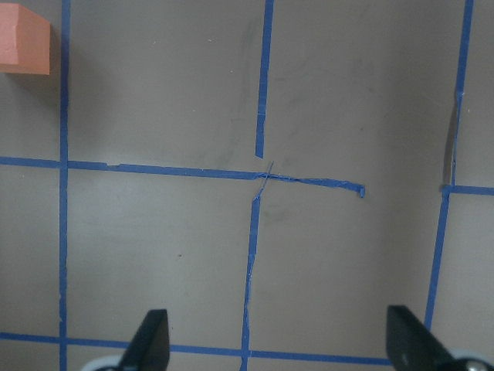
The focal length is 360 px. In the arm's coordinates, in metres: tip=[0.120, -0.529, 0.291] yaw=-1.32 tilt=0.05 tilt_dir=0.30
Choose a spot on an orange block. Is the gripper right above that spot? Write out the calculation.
Orange block: pixel (25, 30)
Going straight down, the gripper lands at: (260, 219)
Error right in the image ~ -0.251 m
Error up in the image ~ 0.219 m
Image right, in the arm's axes = (cos(yaw), sin(yaw)) = (cos(-1.32), sin(-1.32)) = (0.248, -0.969)
Image up, in the arm's axes = (-sin(yaw), cos(yaw)) = (0.969, 0.248)
Move = error right * image right + error up * image up = -0.251 * (0.248, -0.969) + 0.219 * (0.969, 0.248) = (0.150, 0.298) m
New position = tip + move = (0.120, -0.529) + (0.150, 0.298) = (0.270, -0.231) m
Distance to move = sqrt(0.150**2 + 0.298**2) = 0.334 m
Lined up (within 0.02 m)? 0.334 >= 0.02, so no
